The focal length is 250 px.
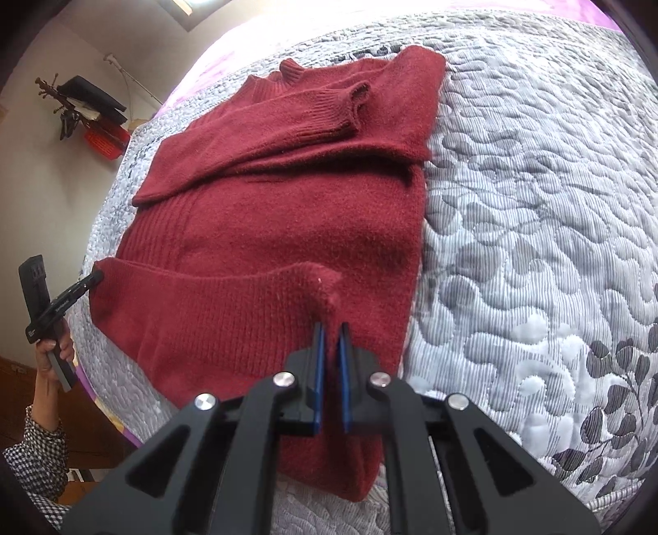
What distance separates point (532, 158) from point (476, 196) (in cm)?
6.0

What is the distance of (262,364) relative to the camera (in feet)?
0.51

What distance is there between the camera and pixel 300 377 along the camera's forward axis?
86 mm

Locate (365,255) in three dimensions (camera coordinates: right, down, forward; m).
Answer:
(0.021, -0.010, 0.156)

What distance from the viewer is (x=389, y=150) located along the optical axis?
6.39 inches

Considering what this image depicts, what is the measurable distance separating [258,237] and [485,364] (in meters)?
0.19

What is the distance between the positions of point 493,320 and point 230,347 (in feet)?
0.56

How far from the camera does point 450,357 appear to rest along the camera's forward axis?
0.391ft

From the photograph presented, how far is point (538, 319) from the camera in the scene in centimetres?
9.7

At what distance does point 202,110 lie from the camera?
0.43 metres

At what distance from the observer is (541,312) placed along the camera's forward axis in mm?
98

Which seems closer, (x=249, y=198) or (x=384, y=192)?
(x=384, y=192)

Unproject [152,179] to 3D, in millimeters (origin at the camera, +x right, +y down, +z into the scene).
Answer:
(-335, -170, 362)

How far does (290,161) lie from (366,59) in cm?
18.7

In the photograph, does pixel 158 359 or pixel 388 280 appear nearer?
pixel 388 280

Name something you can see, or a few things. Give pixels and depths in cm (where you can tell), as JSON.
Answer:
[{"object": "grey quilted bedspread", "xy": [534, 205], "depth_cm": 11.7}, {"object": "checked sleeve", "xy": [42, 452]}, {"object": "dark red knit sweater", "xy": [288, 214], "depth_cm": 20.0}]

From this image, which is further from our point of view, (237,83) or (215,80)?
(215,80)

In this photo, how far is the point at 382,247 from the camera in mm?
150
